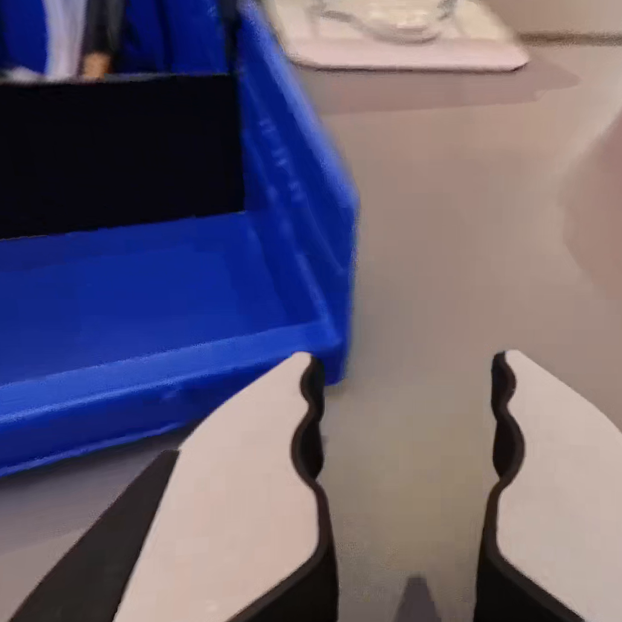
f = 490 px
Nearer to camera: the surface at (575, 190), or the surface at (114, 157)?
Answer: the surface at (114, 157)
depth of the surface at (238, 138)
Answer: approximately 28.4 cm
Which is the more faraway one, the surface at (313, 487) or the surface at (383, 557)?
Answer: the surface at (383, 557)
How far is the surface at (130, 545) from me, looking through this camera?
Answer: approximately 7.5 cm
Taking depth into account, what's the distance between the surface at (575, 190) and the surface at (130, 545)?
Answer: approximately 37.2 cm
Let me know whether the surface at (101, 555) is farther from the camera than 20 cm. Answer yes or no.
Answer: no
